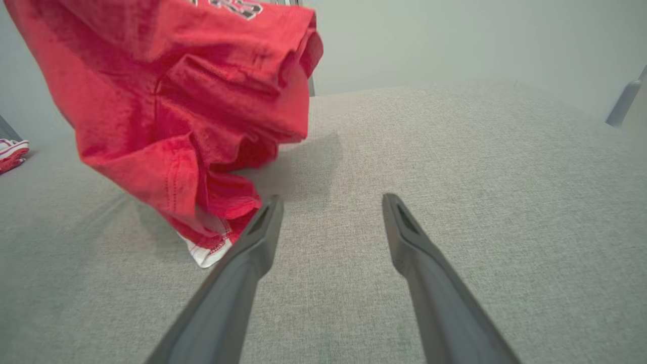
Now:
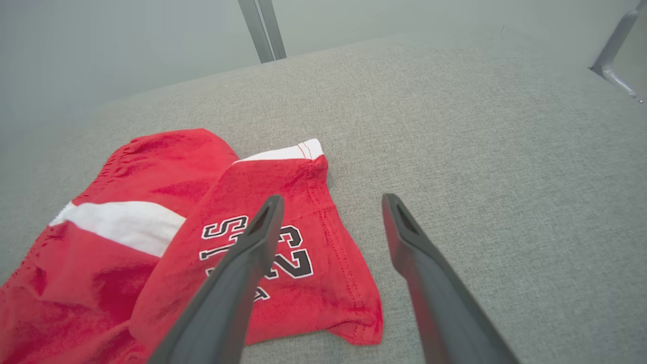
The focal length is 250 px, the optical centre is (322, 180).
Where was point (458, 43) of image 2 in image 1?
[476, 91]
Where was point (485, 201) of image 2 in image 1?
[511, 215]
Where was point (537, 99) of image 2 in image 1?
[552, 137]
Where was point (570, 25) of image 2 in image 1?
[579, 90]
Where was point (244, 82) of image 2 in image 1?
hidden
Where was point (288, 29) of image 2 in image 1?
[320, 75]
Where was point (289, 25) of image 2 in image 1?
[321, 73]
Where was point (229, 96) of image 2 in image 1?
hidden
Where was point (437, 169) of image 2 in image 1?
[463, 185]
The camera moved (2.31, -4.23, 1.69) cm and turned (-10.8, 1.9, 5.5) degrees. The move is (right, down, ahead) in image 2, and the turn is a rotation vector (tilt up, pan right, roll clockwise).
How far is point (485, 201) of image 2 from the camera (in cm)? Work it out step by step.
In image 1: (511, 215)
Lens distortion: small
Corrected for the turn = (511, 215) rotated by (10.8, -1.9, -5.5) degrees = (498, 150)
Parallax in y = 150 - 201 = -51 px
Pixels from centre = 150 - 180 = -30 px
Depth = (focal length × move down - pixels from centre × move ahead) / parallax = (250 × (-4.23) - (-30) × 1.69) / (-51) = (-1057.5 - (-50.7)) / (-51) = -1006.8 / (-51) = 19.7 cm
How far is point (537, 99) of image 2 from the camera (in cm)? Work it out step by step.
In image 1: (552, 137)
Lens distortion: too large to triangulate
Depth by eye ≈ 25.6 cm
